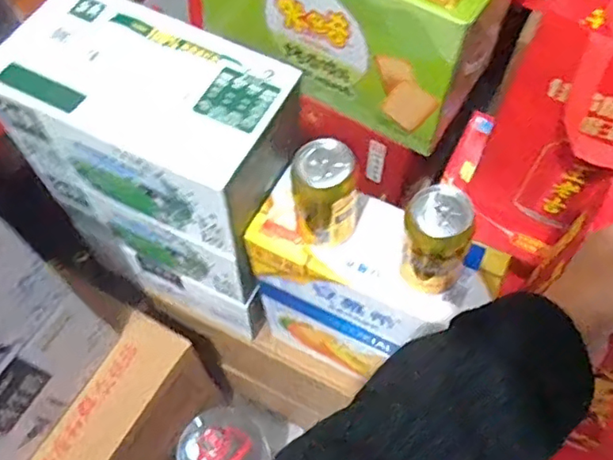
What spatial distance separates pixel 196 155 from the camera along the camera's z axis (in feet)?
1.79

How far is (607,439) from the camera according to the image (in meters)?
0.79

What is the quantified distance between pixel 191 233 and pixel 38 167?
0.702 ft

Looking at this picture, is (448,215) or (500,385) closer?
(500,385)

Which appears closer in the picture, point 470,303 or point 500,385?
point 500,385

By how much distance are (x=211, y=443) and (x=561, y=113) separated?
0.76 m

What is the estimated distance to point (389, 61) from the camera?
823 mm

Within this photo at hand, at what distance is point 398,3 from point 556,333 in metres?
0.55

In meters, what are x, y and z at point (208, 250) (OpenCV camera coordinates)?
(-0.112, 0.024, 0.669)

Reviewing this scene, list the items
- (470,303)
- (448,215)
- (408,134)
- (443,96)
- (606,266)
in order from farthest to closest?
(408,134) → (443,96) → (470,303) → (448,215) → (606,266)

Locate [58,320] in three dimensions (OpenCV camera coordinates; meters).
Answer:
(-0.310, 0.113, 0.732)

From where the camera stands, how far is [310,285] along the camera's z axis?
0.66m

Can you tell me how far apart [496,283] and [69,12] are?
0.53 meters

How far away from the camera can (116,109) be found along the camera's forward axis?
0.56 metres

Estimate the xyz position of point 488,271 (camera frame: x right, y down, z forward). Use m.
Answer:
(0.189, 0.044, 0.595)

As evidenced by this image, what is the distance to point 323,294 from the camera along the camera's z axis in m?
0.65

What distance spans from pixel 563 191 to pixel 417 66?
0.31 meters

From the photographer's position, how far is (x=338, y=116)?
3.268 ft

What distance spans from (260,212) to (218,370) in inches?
22.82

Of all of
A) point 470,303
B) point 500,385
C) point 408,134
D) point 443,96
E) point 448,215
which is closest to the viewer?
point 500,385

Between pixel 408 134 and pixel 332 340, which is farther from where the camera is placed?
pixel 408 134

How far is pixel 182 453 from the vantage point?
3.479ft

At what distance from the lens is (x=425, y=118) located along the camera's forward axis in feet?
2.85
